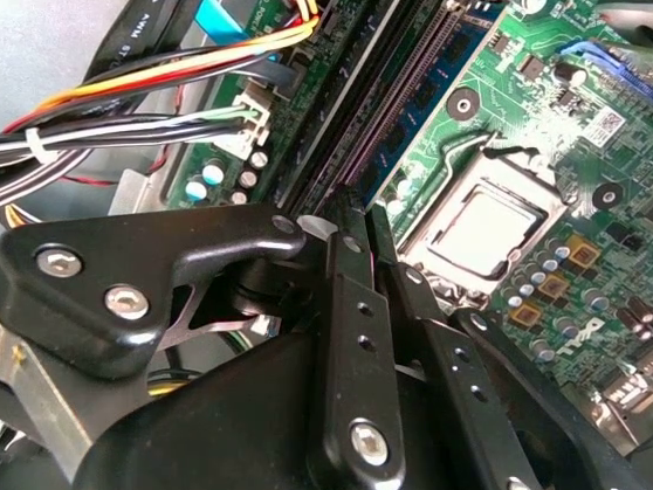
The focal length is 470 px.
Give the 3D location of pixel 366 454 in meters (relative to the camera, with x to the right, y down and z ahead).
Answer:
(0.006, 0.029, 0.064)

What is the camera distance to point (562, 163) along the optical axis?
181 mm

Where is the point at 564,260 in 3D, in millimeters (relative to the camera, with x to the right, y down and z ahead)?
(103, 7, 201)

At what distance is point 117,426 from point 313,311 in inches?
2.04

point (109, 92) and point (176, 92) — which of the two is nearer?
point (109, 92)

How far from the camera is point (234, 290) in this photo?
0.112 meters

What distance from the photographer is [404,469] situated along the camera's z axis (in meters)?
0.065

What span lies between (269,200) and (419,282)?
0.236ft

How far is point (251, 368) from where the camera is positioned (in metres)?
0.078

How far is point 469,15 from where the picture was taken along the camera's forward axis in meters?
0.147

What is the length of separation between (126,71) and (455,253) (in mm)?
140

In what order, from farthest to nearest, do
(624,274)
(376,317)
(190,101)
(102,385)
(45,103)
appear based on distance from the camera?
(624,274) → (190,101) → (45,103) → (376,317) → (102,385)

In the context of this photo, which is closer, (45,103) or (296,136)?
(45,103)

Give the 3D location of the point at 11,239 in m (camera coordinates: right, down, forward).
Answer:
(-0.050, -0.001, 0.072)

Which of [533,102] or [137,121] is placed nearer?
[137,121]

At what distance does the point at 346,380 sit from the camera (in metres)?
0.075

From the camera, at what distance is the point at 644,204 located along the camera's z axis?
0.628ft

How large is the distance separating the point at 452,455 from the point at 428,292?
0.174 feet

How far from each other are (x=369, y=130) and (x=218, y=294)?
0.288 feet

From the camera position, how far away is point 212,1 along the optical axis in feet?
0.381

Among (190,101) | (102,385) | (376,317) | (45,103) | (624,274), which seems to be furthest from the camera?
(624,274)

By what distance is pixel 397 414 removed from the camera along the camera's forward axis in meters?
0.073

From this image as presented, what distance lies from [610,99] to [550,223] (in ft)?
0.165
